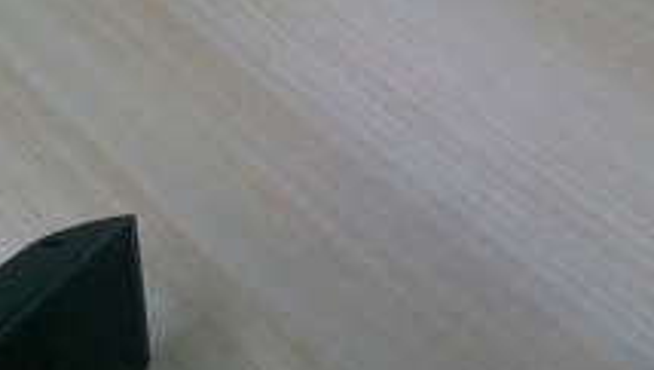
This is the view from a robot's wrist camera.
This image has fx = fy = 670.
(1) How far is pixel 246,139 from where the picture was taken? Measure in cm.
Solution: Maybe 11.5 cm.
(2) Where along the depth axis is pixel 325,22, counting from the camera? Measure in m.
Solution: Close to 0.125 m.
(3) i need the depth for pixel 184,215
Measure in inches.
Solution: Close to 4.3 in.
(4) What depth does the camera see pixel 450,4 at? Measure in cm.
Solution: Looks like 12.4 cm.
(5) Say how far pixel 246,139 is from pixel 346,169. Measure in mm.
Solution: 18 mm
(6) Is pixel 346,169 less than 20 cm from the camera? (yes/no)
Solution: yes
